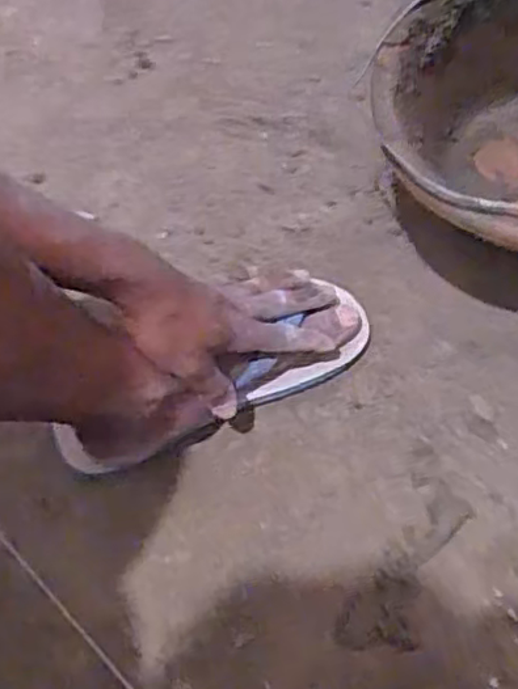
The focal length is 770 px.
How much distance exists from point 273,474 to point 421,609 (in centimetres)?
14.6

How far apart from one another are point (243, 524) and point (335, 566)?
0.248ft

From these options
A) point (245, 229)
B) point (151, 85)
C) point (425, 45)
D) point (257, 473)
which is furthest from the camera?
point (151, 85)

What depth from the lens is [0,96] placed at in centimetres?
77.5

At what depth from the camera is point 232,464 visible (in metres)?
0.610

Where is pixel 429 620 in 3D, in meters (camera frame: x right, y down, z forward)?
(0.122, 0.195, 0.552)

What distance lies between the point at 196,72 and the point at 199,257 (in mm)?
205

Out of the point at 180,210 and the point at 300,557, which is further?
the point at 180,210

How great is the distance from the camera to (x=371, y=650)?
0.550m

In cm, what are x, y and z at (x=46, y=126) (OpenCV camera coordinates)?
(-20.5, -21.3, 75.0)

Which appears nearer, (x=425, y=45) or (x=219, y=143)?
(x=425, y=45)

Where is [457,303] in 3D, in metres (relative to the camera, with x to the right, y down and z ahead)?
(0.166, -0.035, 0.631)

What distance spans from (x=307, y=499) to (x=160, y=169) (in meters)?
0.328

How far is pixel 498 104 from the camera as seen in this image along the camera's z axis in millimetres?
634

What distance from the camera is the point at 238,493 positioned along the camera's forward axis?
60.2 centimetres

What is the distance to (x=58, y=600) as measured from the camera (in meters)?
0.589

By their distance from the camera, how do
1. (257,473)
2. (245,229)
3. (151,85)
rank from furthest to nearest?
(151,85)
(245,229)
(257,473)

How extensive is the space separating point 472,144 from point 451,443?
265 mm

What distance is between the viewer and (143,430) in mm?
553

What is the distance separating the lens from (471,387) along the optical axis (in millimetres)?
602

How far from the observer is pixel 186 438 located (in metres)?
0.620

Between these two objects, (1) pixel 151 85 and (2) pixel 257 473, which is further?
(1) pixel 151 85

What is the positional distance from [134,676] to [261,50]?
563mm
